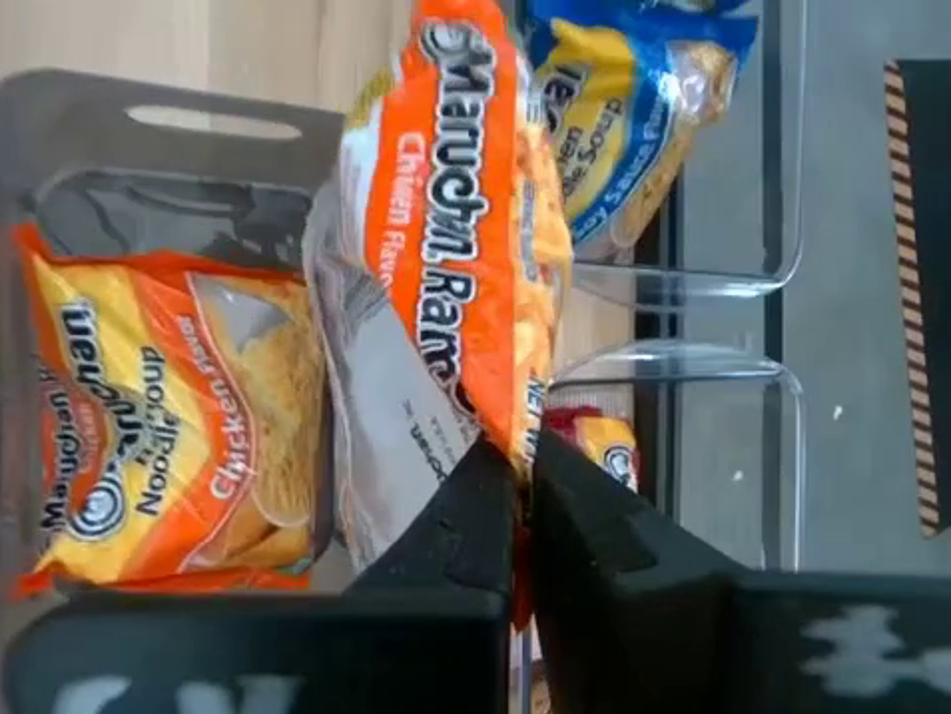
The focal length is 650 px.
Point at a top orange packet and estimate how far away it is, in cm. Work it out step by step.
Position in the image: (457, 230)
Edge pixels: (361, 261), (563, 220)
Span in the image = sqrt((563 - 361)^2 + (261 - 220)^2) = 206 px
Actual span ≈ 3.4 cm
Distance from the camera = focal length * actual span / span in the image = 650 * 3.4 / 206 = 10.7 cm
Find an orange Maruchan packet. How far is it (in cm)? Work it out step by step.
Position in the image: (182, 371)
Edge pixels: (42, 407), (321, 407)
Span in the image = 321 - 42 = 279 px
Actual span ≈ 10.2 cm
Distance from the camera = focal length * actual span / span in the image = 650 * 10.2 / 279 = 23.8 cm
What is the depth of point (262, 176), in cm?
28.6
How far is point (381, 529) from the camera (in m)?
0.118
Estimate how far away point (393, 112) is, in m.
0.110
